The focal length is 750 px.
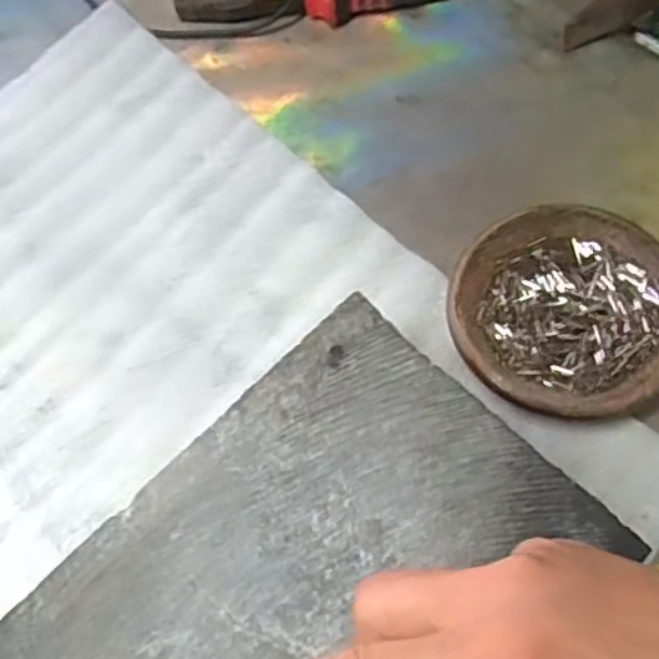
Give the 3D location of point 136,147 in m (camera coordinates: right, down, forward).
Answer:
(-0.107, -0.100, 0.440)

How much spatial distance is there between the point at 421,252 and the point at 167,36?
0.728ft

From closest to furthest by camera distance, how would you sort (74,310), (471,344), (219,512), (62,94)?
1. (219,512)
2. (471,344)
3. (74,310)
4. (62,94)

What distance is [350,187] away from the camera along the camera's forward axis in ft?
1.385

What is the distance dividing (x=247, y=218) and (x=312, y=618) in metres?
0.229

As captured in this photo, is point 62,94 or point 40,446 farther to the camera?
point 62,94

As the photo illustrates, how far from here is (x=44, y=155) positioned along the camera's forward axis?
17.23 inches

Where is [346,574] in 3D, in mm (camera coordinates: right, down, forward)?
(6, 86, 257)

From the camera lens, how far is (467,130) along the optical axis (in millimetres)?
438

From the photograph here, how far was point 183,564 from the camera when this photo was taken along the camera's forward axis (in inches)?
10.27

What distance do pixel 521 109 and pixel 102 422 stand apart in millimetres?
288

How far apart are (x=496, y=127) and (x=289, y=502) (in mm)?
266

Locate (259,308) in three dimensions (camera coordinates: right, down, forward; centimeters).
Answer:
(-3.5, -1.0, 38.2)

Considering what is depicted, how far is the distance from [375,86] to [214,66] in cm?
9.8

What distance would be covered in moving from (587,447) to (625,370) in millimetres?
40

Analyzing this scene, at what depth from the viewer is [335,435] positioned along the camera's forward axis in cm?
28.4

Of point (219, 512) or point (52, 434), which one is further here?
point (52, 434)

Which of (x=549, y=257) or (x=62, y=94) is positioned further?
(x=62, y=94)

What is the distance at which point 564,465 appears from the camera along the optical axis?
337mm

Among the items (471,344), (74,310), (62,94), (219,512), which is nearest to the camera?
(219,512)

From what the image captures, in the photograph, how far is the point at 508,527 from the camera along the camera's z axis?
0.264m

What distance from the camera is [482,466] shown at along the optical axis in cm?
27.5

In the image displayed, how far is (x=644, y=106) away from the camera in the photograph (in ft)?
1.438
